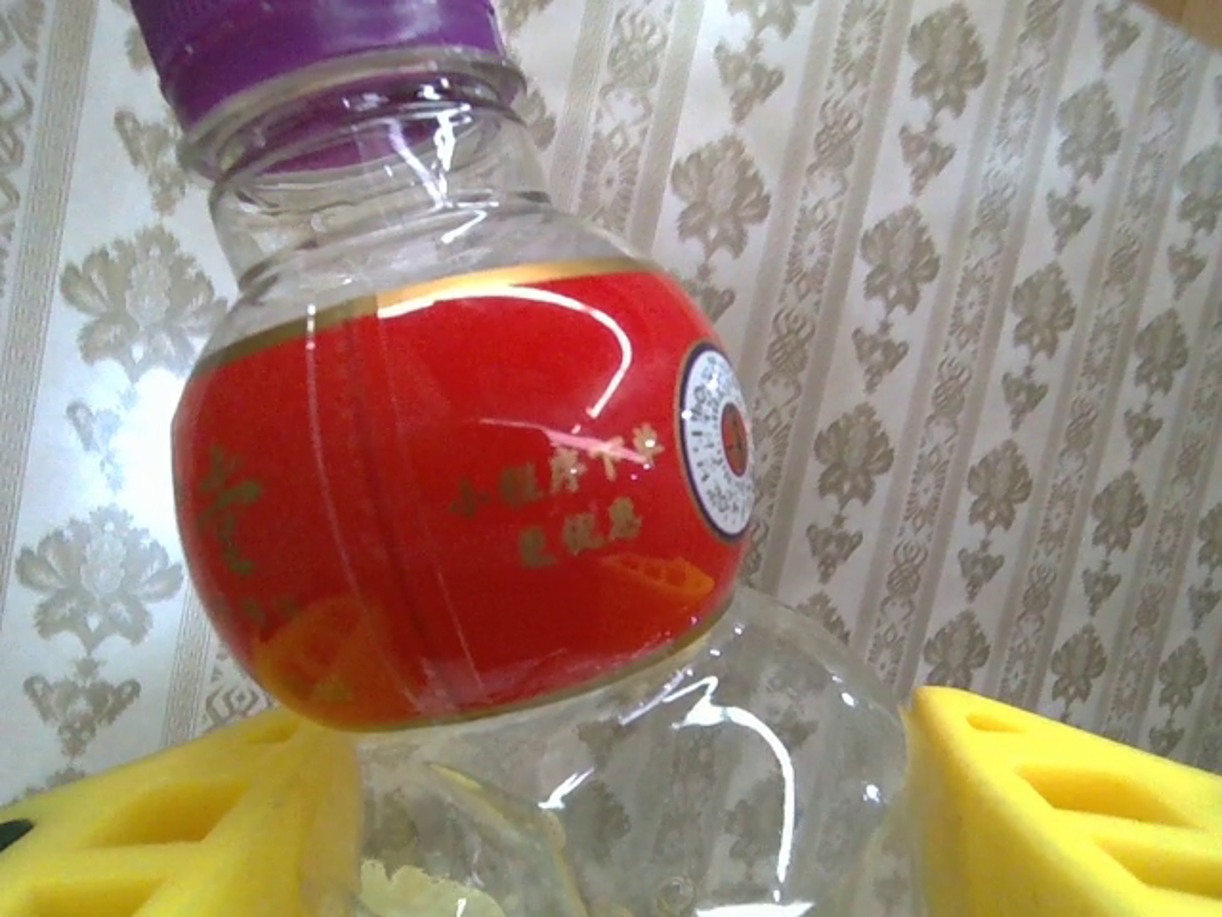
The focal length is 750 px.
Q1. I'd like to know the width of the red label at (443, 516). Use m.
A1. Best guess: 0.039 meters.

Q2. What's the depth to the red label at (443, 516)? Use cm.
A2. Looks like 6.4 centimeters.

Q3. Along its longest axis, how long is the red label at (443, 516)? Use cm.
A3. close to 5.8 centimeters

